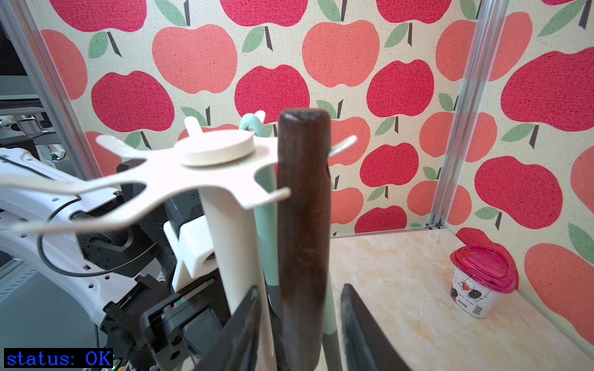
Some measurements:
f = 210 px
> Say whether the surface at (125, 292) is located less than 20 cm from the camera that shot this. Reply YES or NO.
NO
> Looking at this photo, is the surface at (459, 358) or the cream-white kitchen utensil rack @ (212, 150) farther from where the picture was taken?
surface at (459, 358)
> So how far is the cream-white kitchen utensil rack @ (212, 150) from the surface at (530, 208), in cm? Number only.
67.0
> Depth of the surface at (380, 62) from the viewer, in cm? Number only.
51.9
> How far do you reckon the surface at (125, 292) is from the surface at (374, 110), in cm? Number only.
63.0
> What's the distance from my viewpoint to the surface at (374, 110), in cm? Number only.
56.5
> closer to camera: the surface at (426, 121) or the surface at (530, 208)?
surface at (530, 208)
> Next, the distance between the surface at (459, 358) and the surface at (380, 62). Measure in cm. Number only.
58.8
